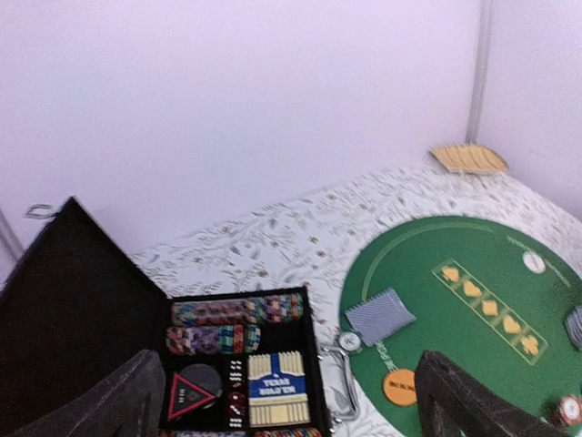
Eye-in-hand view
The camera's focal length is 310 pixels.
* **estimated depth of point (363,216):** 60.8 cm
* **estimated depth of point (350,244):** 54.6 cm
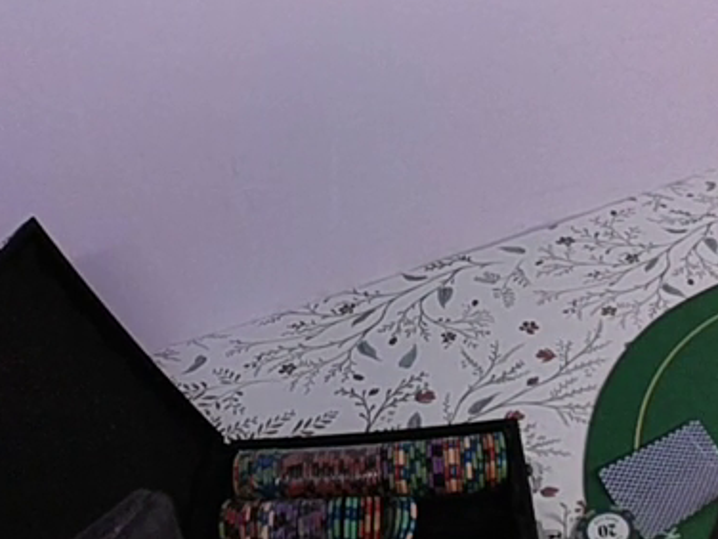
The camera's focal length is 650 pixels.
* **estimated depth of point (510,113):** 60.7 cm
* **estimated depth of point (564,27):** 57.8 cm
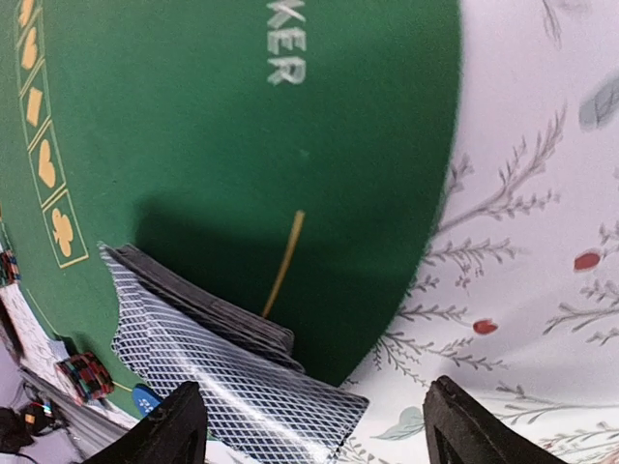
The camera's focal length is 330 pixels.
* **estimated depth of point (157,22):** 10.0 cm
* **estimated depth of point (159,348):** 11.2 cm
